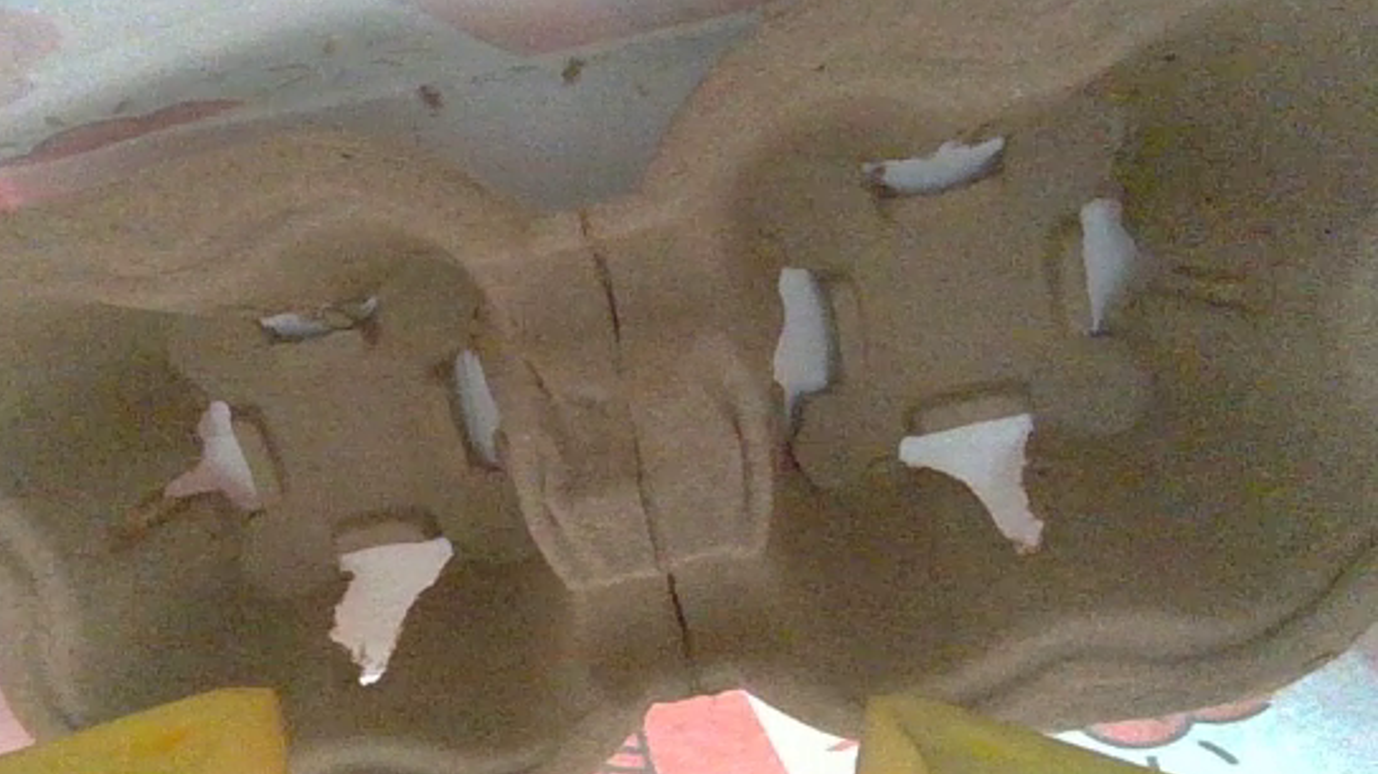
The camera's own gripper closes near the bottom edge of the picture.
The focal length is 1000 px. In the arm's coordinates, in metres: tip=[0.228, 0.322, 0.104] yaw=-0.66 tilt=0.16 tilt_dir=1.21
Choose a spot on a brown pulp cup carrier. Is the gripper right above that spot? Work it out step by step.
Brown pulp cup carrier: at (1150, 607)
Where the gripper would land: (588, 535)
Gap right in the picture ≈ 0.081 m
Gap up in the picture ≈ -0.013 m
Picture right, in the arm's axes = (cos(yaw), sin(yaw)) = (cos(-0.66), sin(-0.66)) = (0.790, -0.613)
Picture up, in the arm's axes = (-sin(yaw), cos(yaw)) = (0.613, 0.790)
Move = gap right × picture right + gap up × picture up = 0.081 × (0.790, -0.613) + (-0.013) × (0.613, 0.790) = (0.056, -0.060) m
New position = tip + move = (0.228, 0.322) + (0.056, -0.060) = (0.284, 0.262) m
Length of the move = √(0.056² + (-0.060)²) = 0.082 m
Lined up (within 0.02 m)? 0.082 ≥ 0.02, so no
